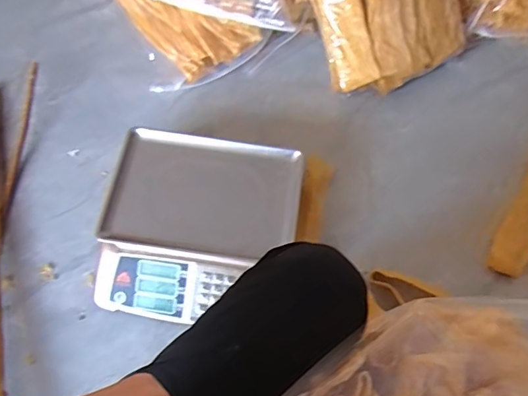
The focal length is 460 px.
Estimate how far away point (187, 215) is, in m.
0.801
